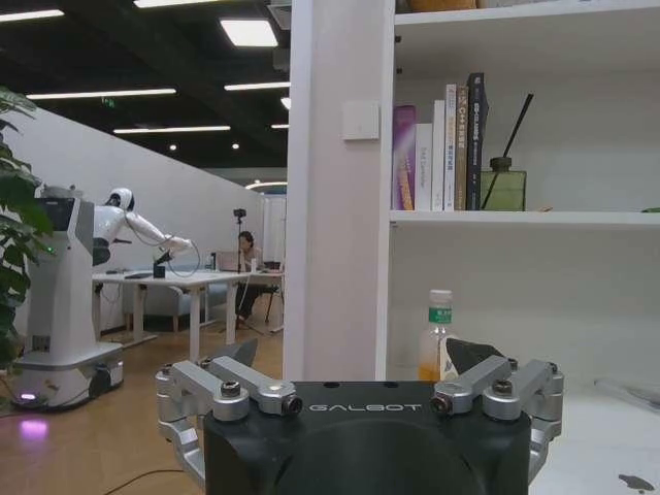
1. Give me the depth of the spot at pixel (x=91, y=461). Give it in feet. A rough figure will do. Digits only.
6
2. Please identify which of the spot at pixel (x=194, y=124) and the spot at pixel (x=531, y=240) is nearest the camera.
spot at pixel (x=531, y=240)
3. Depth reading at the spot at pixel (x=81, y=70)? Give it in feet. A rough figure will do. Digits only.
22
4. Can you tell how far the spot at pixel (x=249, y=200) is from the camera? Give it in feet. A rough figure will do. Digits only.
24
